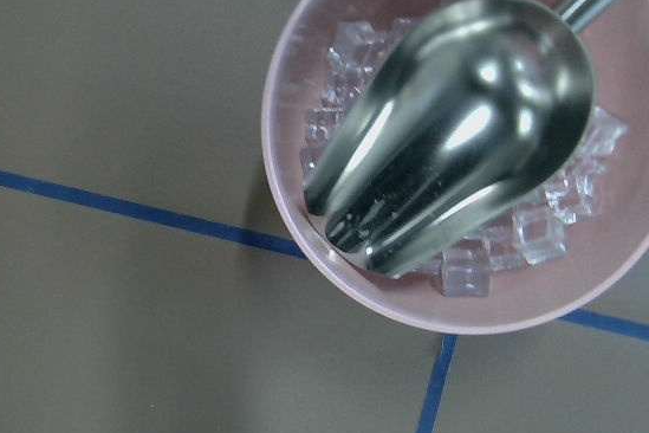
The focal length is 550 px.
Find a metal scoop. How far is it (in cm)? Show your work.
Pixel: (474, 111)
Endpoints: (401, 41), (556, 170)
Apparent span = √((556 − 401)² + (170 − 41)²) = 202 px
Actual span ≈ 9.5 cm
Depth = focal length × actual span ÷ apparent span = 550 × 9.5 ÷ 202 = 25.9 cm
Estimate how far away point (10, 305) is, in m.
0.36
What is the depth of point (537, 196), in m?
0.30
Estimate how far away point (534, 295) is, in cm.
28.2
